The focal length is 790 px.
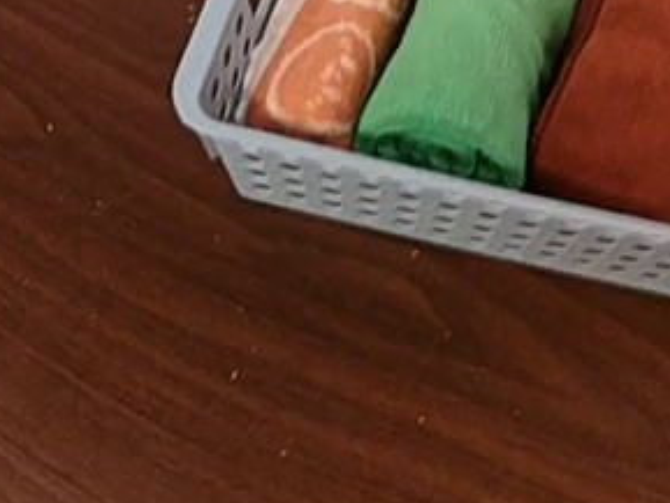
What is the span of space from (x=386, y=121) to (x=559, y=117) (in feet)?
0.22

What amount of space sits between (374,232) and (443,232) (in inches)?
1.33

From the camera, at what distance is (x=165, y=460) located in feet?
1.00

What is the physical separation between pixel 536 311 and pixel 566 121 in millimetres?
85

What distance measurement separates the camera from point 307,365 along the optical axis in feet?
1.04

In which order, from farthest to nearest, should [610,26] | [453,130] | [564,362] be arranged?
[564,362]
[610,26]
[453,130]

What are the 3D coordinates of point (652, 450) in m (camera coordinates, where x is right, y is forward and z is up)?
(0.131, 0.303, -0.085)

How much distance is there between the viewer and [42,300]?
1.074 feet

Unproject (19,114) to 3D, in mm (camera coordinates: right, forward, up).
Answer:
(-154, 357, 65)

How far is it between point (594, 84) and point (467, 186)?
0.07m

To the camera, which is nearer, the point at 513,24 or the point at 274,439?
the point at 513,24

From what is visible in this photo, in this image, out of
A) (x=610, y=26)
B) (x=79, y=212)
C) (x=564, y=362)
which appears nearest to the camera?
(x=610, y=26)

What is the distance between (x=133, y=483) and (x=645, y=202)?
8.94 inches

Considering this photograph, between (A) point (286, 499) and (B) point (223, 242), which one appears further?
(B) point (223, 242)

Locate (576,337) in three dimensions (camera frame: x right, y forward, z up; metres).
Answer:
(0.101, 0.320, -0.037)

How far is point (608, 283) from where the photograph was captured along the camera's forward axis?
32.7 cm

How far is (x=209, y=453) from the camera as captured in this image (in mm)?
307

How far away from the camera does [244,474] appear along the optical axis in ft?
1.00

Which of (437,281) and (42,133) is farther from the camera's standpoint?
(42,133)

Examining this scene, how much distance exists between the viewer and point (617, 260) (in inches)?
11.65

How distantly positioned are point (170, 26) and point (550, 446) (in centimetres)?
26.3

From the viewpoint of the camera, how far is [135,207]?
34.1 centimetres

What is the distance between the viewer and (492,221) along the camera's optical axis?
0.28 m
